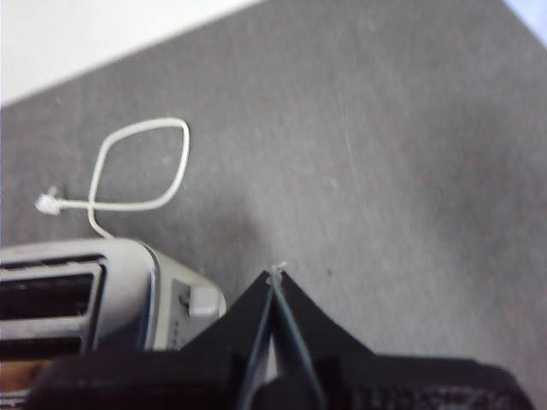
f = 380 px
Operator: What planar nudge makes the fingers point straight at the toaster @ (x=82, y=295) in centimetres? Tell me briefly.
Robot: About 16.9 centimetres left and 12.1 centimetres down.
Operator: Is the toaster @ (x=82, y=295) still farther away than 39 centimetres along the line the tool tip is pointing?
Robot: no
